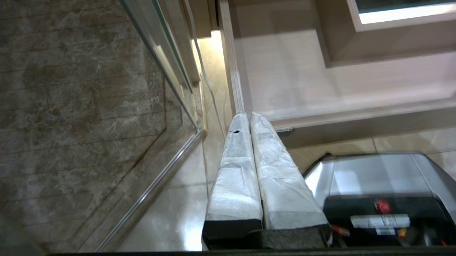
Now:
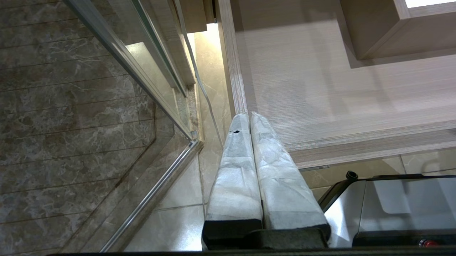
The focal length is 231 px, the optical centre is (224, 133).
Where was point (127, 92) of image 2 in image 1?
[141, 88]
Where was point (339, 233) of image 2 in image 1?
[314, 195]
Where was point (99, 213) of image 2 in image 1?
[118, 190]
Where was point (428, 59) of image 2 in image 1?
[387, 62]
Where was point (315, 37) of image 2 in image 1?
[298, 43]
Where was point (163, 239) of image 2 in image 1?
[173, 212]
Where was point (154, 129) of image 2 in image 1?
[165, 120]
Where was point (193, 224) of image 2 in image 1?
[198, 200]
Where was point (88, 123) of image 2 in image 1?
[108, 114]
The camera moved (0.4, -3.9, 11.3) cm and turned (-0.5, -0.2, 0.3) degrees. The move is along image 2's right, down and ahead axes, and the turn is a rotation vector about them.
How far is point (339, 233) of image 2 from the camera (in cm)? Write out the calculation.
Match in image 1: (314, 195)
Lens distortion: small
Corrected for the turn = (314, 195) rotated by (0.5, 0.2, -0.3) degrees = (315, 192)
Parallax in y = 192 - 233 = -41 px
Pixels from centre = 192 - 133 = 59 px
Depth = (focal length * move down - pixels from centre * move ahead) / parallax = (231 * (-3.9) - 59 * 11.3) / (-41) = (-900.9 - 666.7) / (-41) = -1567.6 / (-41) = 38.2 cm
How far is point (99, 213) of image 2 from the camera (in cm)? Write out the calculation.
Match in image 1: (118, 190)
Lens distortion: small
Corrected for the turn = (118, 190) rotated by (0.5, 0.2, -0.3) degrees = (119, 188)
Parallax in y = 188 - 213 = -25 px
Pixels from centre = 188 - 133 = 55 px
Depth = (focal length * move down - pixels from centre * move ahead) / parallax = (231 * (-3.9) - 55 * 11.3) / (-25) = (-900.9 - 621.5) / (-25) = -1522.4 / (-25) = 60.9 cm
